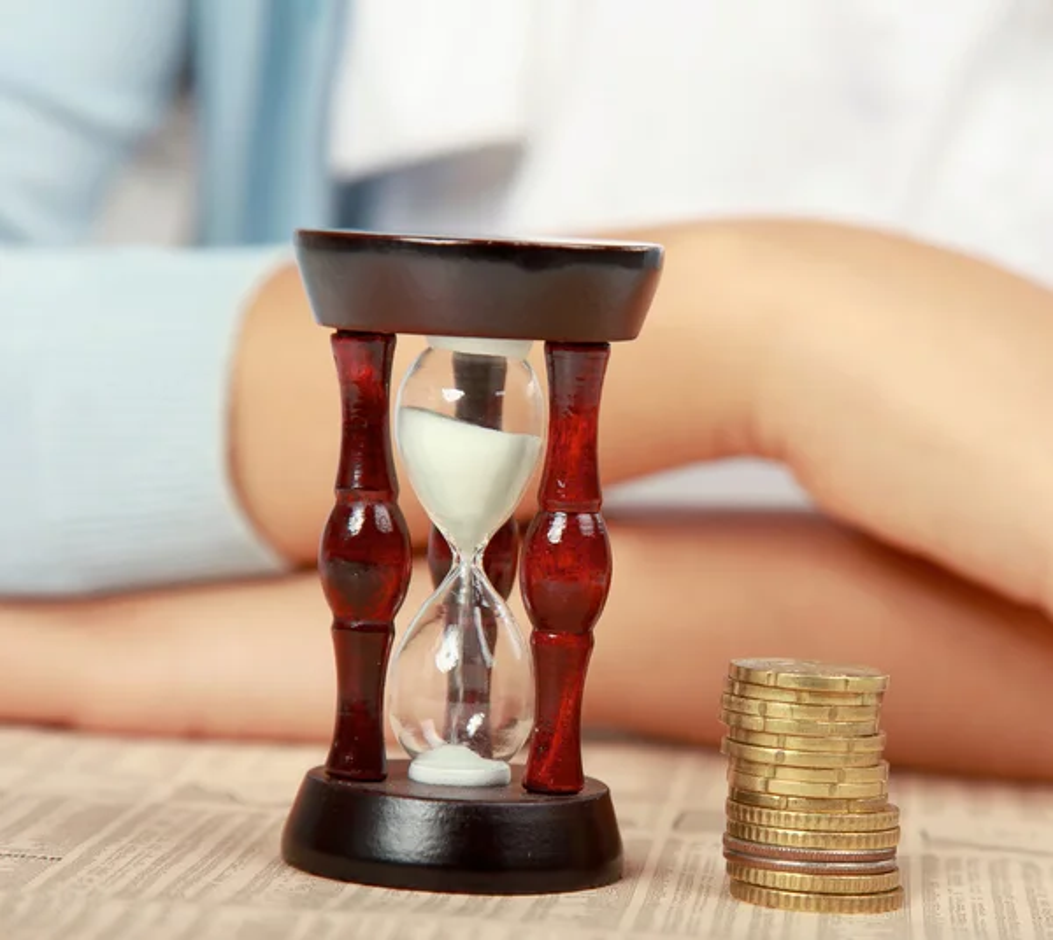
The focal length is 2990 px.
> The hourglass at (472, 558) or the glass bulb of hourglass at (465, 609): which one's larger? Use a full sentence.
Comparing the hourglass at (472, 558) and the glass bulb of hourglass at (465, 609), the one that measures more along its longest axis is the hourglass.
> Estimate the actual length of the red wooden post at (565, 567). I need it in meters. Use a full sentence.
Physically, the red wooden post at (565, 567) is about 0.06 m in length.
